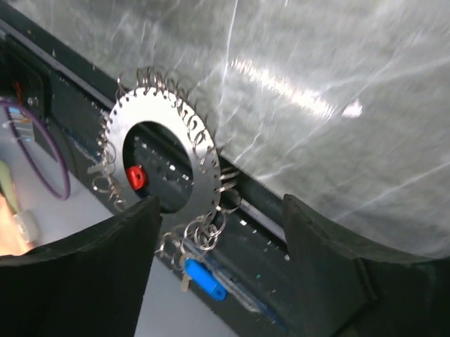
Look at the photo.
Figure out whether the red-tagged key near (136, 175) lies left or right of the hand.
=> Left.
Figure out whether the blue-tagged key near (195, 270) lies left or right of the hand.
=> Left.
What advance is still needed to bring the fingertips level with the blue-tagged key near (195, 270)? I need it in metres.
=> 0.007 metres.
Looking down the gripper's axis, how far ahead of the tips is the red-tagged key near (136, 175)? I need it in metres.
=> 0.084 metres.
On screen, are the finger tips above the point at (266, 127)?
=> No.
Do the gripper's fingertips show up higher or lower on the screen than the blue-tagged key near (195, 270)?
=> Higher.
